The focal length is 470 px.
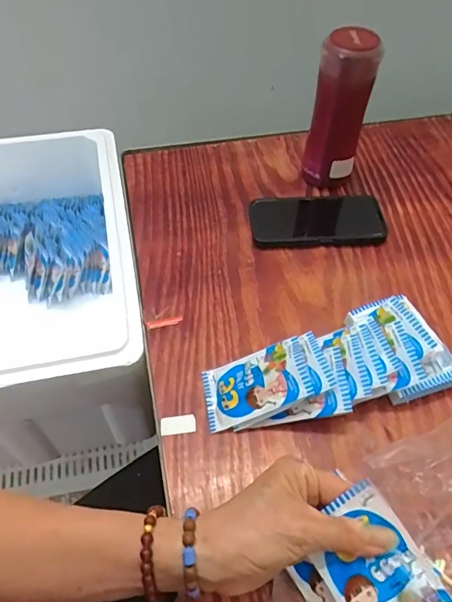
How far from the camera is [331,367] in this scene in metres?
0.436

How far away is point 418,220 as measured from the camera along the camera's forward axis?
0.616m

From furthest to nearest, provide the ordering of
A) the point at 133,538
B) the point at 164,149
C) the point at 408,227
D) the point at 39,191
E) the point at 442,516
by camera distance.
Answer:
the point at 39,191 > the point at 164,149 > the point at 408,227 > the point at 442,516 > the point at 133,538

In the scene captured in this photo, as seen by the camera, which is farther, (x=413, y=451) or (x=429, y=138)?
(x=429, y=138)

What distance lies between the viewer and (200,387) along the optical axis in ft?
1.528

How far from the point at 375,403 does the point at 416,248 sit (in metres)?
0.229

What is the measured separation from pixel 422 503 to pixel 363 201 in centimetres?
37.8

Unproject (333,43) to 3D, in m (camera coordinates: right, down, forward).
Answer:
(0.122, -0.294, 0.535)

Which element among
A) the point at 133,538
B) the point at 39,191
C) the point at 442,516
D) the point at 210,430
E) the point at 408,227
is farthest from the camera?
the point at 39,191

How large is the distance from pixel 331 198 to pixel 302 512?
0.452 meters

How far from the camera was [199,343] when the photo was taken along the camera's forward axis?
50.1 cm

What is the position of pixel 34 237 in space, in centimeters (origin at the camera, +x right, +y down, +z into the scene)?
(-29.3, -9.7, 71.8)

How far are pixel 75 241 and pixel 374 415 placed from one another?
0.510 metres

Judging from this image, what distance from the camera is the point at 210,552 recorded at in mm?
284

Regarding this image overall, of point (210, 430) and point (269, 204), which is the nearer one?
point (210, 430)

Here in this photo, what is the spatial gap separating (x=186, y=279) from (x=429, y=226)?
1.055 feet

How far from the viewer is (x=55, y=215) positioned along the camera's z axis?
758 millimetres

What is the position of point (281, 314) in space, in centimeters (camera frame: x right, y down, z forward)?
(6.2, 1.5, 52.0)

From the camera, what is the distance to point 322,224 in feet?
2.179

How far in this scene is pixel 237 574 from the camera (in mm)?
281

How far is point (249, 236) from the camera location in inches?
23.14

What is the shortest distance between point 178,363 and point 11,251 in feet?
1.460

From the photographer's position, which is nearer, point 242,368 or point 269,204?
point 242,368
